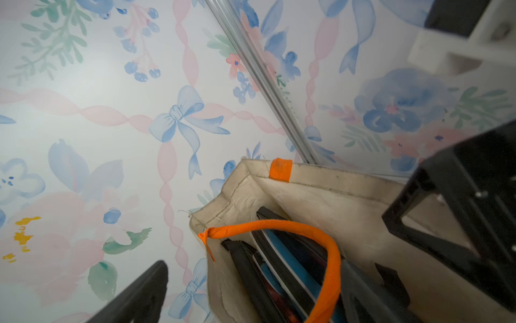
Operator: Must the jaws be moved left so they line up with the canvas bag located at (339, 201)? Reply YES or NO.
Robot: NO.
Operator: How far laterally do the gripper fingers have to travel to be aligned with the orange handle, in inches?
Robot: Right 1.4 inches.
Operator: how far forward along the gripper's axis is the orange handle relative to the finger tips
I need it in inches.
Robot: 4.9 inches.
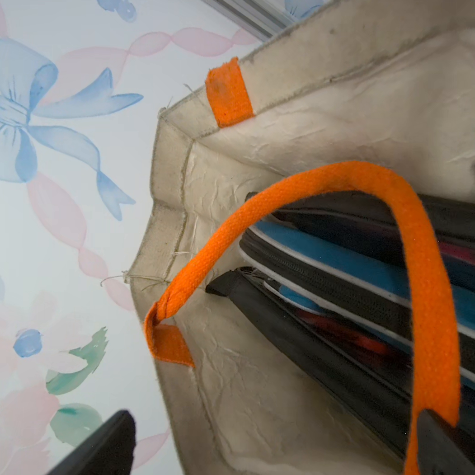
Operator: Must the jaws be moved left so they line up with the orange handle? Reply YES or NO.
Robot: NO.
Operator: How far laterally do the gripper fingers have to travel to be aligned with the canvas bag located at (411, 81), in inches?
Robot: Right 2.2 inches.
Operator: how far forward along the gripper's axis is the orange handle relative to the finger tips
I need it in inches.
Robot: 3.4 inches.
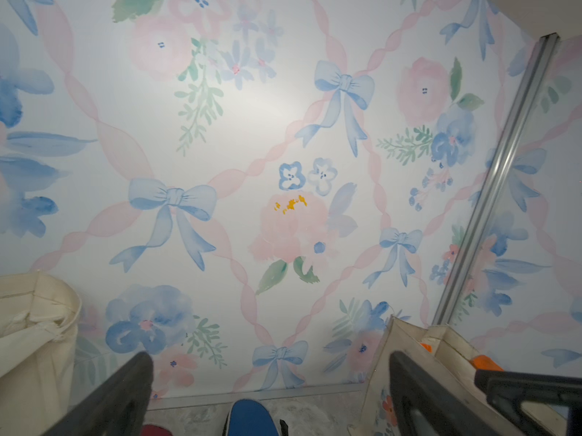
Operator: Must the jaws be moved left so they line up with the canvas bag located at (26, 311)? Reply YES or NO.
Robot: YES.
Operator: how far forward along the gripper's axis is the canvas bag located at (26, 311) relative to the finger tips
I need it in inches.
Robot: 7.0 inches.
